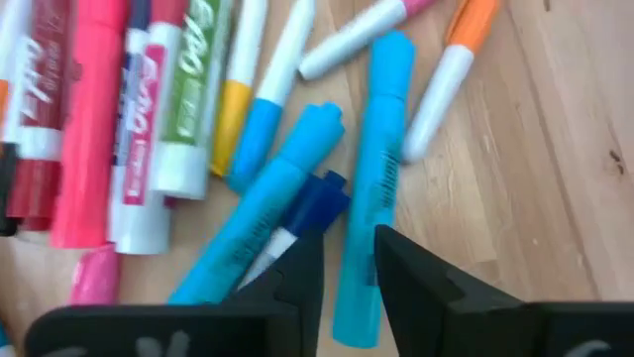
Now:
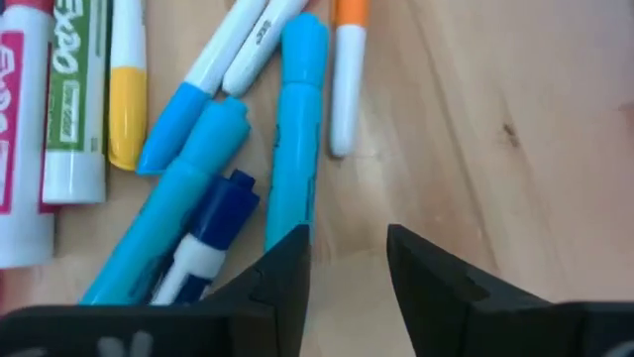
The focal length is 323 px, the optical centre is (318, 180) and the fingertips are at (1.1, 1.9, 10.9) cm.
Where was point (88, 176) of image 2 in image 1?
[196, 170]
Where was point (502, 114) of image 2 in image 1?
[609, 141]
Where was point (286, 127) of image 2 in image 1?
[370, 137]
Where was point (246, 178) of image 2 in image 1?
[338, 179]
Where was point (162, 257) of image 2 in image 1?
[254, 250]
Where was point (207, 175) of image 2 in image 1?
[304, 173]
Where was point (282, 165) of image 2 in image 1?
[364, 172]
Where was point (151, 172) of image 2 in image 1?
[241, 178]
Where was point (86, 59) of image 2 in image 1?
[209, 62]
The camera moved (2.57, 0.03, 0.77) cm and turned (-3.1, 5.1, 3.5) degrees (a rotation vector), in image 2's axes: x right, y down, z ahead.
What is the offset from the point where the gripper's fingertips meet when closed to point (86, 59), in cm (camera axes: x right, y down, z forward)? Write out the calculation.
Match in image 1: (209, 62)
Lens distortion: small
Corrected for the turn = (209, 62) rotated by (3.1, -5.1, -3.5) degrees = (165, 45)
Parallax in x = 165 - 86 = 79 px
Pixels from centre = 165 - 318 = -153 px
Depth = (focal length * move right - pixels from centre * move ahead) / parallax = (323 * 2.57 - (-153) * 0.77) / 79 = (830.11 - (-117.81)) / 79 = 947.92 / 79 = 12.0 cm
Right of the camera = (x - centre x) * depth / focal length = (86 - 318) * 12.0 / 323 = -8.6 cm
Down from the camera = (y - centre y) * depth / focal length = (59 - 180) * 12.0 / 323 = -4.5 cm
Offset = (right, down, depth) - fingertips = (-8.6, -4.5, 12.0) - (1.1, 1.9, 10.9) = (-9.7, -6.4, 1.1) cm
Between the fingers? no
